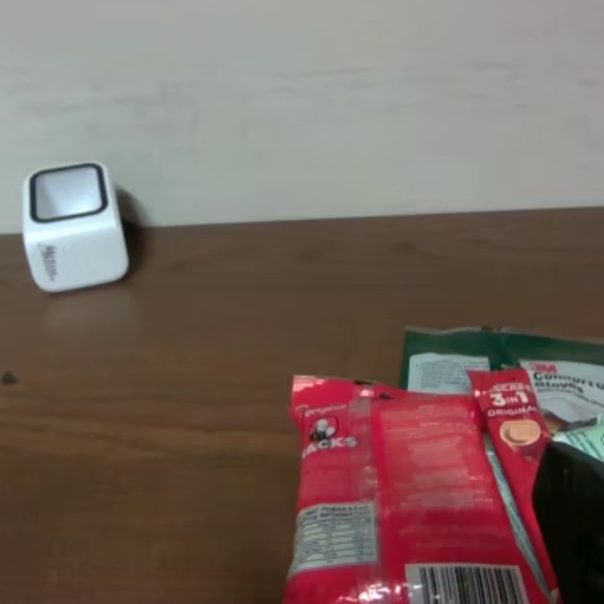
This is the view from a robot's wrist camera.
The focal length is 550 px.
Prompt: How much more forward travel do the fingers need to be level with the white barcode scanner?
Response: About 15.3 inches

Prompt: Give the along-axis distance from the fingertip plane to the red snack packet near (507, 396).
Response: About 6.5 inches

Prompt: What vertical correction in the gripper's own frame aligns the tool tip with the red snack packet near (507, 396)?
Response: 3.6 inches down

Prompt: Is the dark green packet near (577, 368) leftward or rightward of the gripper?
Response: Right

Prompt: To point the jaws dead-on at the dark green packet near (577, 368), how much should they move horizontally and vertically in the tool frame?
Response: 8.1 inches to the right, then 4.3 inches down

